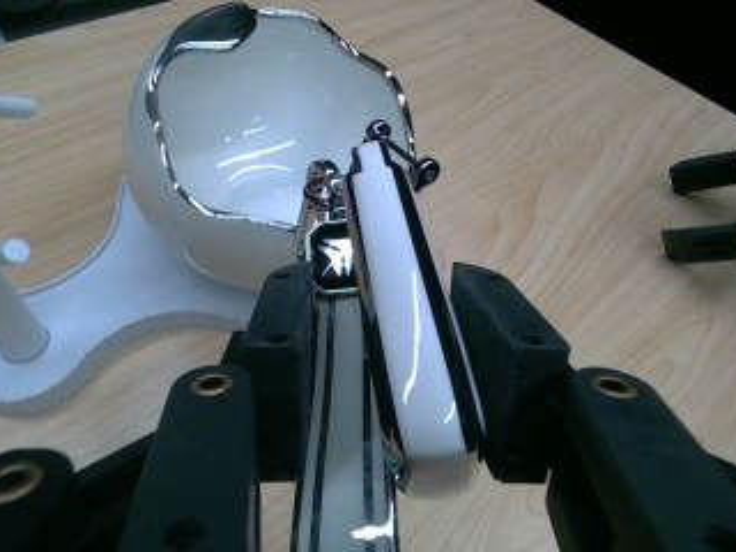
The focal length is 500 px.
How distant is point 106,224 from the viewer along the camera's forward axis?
0.277 m

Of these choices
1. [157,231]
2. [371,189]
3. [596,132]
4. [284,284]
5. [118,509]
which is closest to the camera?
[118,509]

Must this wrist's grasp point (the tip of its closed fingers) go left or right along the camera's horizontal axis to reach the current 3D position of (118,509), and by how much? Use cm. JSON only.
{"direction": "left", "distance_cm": 3.4}

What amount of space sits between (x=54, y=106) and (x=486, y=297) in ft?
1.157

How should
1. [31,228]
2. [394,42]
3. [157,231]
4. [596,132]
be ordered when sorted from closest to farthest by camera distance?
[157,231], [31,228], [596,132], [394,42]

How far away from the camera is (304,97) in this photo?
264mm

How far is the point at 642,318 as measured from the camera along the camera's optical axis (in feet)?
0.985

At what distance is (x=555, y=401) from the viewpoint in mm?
76

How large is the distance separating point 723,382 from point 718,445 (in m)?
0.039

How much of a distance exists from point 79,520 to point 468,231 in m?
0.283

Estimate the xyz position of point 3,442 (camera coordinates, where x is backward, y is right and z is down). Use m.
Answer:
(-0.203, -0.157, 0.072)

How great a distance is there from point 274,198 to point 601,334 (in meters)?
0.197

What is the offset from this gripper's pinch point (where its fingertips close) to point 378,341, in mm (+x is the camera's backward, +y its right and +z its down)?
(27, 0, 4)

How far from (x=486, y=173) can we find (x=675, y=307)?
0.142 m

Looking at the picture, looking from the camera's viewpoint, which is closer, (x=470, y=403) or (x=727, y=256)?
(x=470, y=403)

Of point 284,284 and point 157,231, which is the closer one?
point 284,284

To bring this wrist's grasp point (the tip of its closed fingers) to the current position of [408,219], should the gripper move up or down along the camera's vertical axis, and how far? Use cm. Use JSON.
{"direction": "up", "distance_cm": 2.0}

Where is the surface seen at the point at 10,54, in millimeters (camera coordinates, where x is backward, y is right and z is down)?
(-350, -265, -165)

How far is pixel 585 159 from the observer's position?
0.380 m

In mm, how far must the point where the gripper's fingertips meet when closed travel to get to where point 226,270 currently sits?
109

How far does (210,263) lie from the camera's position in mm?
203

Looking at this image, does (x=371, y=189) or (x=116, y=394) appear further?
(x=116, y=394)

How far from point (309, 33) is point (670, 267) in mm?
262

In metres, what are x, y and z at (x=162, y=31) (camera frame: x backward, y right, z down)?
(-0.395, -0.168, -0.200)

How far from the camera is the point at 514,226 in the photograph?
32.7cm

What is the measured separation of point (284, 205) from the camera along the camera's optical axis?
0.264 m

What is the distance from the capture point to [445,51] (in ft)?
1.441
